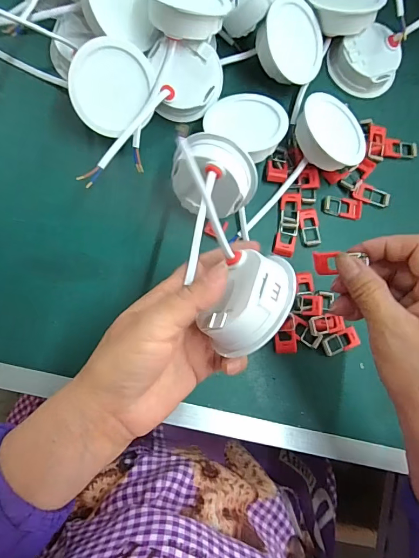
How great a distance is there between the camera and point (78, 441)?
0.22m

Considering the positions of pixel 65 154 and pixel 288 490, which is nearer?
pixel 65 154

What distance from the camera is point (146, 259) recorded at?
0.34 m

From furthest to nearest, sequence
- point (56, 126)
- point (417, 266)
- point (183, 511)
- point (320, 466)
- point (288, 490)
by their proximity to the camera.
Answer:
1. point (320, 466)
2. point (288, 490)
3. point (56, 126)
4. point (183, 511)
5. point (417, 266)

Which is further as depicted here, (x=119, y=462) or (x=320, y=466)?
(x=320, y=466)

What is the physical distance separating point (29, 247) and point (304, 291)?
0.25 metres

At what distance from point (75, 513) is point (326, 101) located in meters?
0.43

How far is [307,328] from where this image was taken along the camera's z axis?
347 millimetres

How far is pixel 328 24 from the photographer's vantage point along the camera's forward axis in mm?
380

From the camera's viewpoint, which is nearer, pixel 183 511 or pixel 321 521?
pixel 183 511

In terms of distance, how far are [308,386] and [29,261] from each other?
26.9 centimetres

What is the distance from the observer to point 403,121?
1.343 ft

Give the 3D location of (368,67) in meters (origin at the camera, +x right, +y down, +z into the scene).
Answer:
(0.152, -0.202, 0.384)

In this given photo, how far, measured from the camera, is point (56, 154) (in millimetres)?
344

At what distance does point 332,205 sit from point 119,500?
0.33 metres

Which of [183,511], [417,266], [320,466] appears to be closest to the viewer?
[417,266]

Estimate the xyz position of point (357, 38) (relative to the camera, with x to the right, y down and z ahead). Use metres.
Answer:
(0.142, -0.231, 0.386)

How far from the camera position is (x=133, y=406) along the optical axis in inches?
8.82

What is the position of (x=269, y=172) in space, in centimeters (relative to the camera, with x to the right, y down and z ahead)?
(5.5, -9.9, 36.6)

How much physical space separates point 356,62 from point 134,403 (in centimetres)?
37.3

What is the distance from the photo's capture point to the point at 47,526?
0.733 feet

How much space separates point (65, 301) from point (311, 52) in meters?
0.33

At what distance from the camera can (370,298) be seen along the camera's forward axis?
0.24 m
